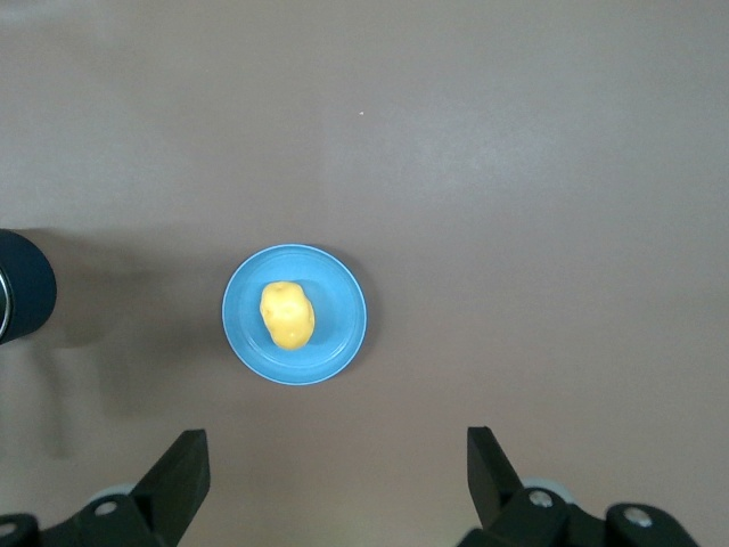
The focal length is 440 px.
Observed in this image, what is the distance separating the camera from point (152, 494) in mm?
113

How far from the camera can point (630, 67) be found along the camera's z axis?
0.545 m

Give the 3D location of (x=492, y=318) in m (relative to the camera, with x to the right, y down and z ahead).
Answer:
(0.173, 0.059, 0.607)

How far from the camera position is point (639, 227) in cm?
57.7

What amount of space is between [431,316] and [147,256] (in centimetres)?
40.6

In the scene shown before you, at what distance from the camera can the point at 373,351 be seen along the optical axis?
2.045ft

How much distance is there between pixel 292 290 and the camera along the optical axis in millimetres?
569

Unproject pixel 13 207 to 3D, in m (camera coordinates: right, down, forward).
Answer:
(-0.497, -0.095, 0.613)

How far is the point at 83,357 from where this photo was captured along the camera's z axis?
0.647 m

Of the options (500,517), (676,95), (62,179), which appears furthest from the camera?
(62,179)

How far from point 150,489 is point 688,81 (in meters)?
0.695

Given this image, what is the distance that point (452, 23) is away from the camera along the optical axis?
21.52 inches

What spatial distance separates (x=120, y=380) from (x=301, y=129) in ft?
1.485

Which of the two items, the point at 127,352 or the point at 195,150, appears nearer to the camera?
the point at 195,150

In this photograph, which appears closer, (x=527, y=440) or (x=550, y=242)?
(x=550, y=242)

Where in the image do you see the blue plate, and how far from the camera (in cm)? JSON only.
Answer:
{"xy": [342, 331], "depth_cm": 61.0}

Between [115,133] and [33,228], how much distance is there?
0.184 metres

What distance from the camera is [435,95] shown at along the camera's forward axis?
1.843 ft
